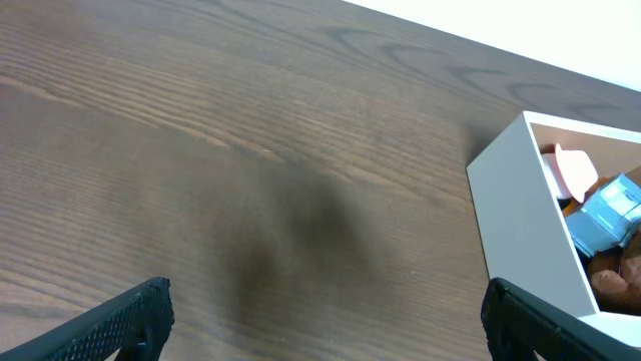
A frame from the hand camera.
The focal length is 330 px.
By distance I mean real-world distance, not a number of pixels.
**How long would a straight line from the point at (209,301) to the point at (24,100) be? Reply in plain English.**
Just about 28.4cm.

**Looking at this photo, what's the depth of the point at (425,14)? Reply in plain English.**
Looks like 52.3cm.

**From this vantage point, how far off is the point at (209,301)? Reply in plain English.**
Maybe 26.4cm.

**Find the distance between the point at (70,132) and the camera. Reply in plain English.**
The camera is 31.8cm from the point at (70,132).

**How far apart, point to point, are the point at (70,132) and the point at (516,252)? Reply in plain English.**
Just about 44.1cm.

